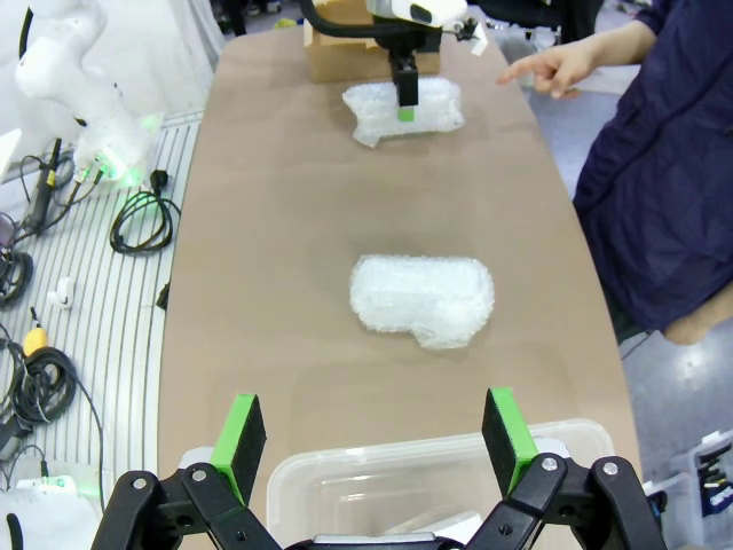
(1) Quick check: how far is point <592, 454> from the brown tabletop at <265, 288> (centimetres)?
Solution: Around 43.7 centimetres, point to point.
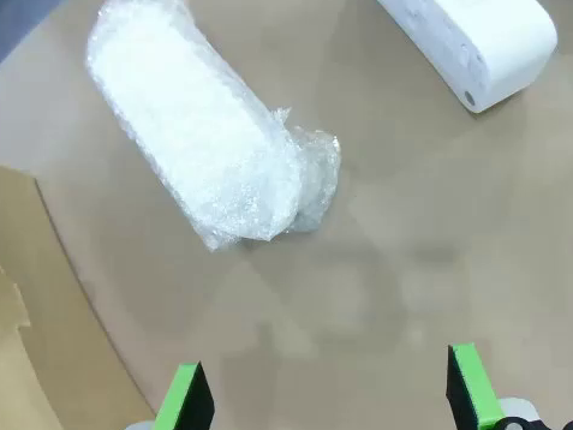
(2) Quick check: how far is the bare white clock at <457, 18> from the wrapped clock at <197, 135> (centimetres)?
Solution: Around 13.3 centimetres, point to point.
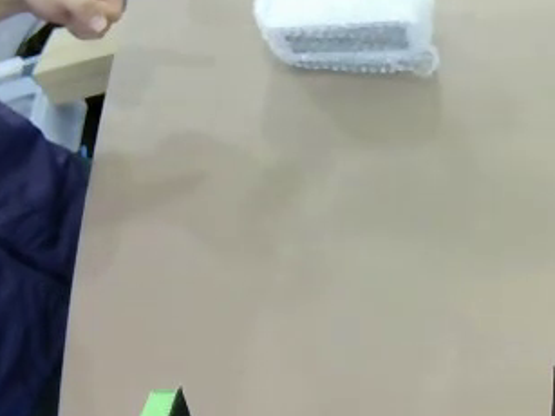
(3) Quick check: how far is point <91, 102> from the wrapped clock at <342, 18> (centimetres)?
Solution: Around 144.9 centimetres, point to point.
